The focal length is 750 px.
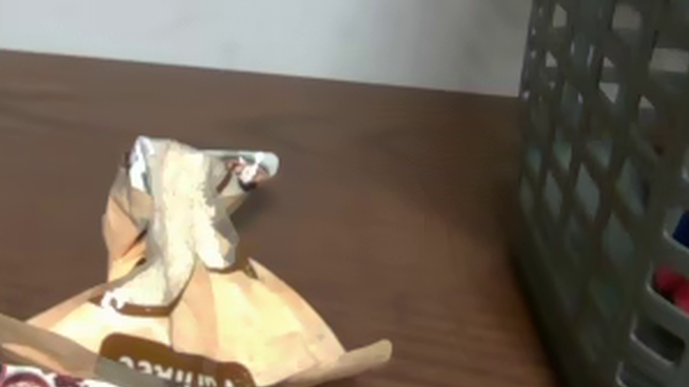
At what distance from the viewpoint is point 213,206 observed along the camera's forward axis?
0.359 meters

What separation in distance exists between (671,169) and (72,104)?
41.4 cm

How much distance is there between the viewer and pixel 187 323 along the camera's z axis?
31.7cm

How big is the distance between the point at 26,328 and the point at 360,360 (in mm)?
134

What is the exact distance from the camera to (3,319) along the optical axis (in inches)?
10.48

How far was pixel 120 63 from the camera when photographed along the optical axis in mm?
604

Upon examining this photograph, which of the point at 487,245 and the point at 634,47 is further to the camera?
the point at 487,245

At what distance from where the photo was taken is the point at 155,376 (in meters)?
0.287

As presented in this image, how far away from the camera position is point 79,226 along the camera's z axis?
40.6 cm

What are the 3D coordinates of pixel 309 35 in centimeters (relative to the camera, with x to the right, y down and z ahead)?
(-3.0, -12.6, 60.2)

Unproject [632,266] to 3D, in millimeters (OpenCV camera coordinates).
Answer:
(98, 25, 277)

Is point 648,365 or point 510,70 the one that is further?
point 510,70

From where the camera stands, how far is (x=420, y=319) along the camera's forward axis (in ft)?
1.266

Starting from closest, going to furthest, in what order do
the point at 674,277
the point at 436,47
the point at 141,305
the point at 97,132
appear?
1. the point at 674,277
2. the point at 141,305
3. the point at 97,132
4. the point at 436,47

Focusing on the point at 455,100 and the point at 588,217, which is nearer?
the point at 588,217

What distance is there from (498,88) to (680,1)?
1.253ft

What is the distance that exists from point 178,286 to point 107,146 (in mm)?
200

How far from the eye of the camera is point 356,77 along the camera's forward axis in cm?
62.5

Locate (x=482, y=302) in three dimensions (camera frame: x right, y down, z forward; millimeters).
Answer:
(70, 57, 405)

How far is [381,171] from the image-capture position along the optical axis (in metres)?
0.508

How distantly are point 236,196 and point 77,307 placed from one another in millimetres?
117

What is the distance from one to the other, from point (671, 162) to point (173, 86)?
0.410 m

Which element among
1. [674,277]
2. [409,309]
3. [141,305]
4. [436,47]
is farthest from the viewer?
[436,47]
